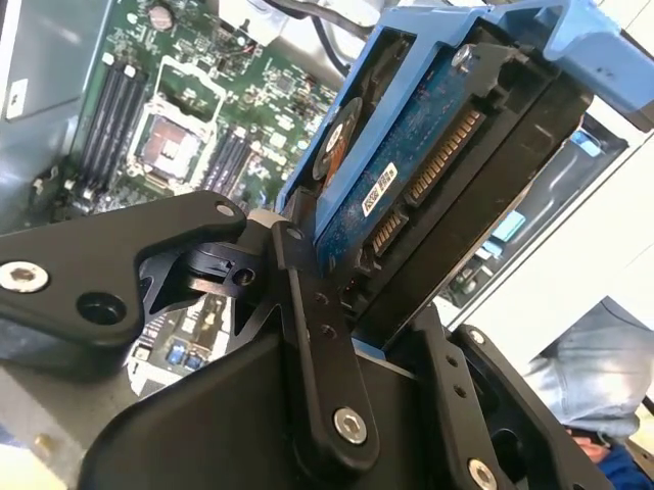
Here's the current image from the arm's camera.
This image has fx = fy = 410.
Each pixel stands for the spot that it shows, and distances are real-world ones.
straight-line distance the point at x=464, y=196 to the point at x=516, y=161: 1.3 cm.
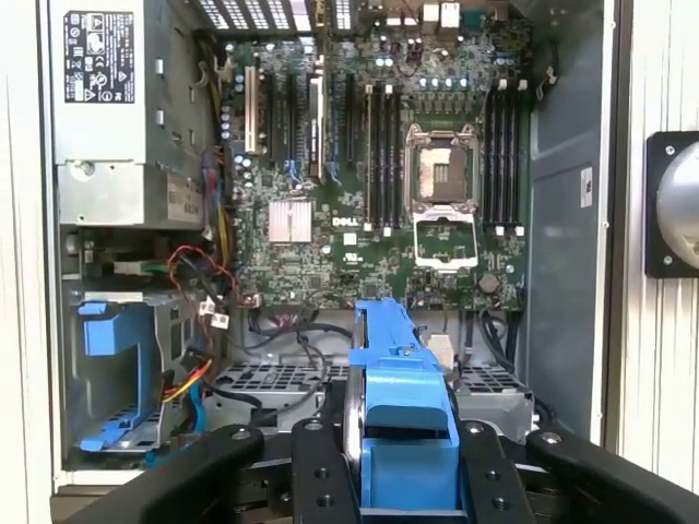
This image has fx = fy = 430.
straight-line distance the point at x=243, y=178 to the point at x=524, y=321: 33.8 cm.
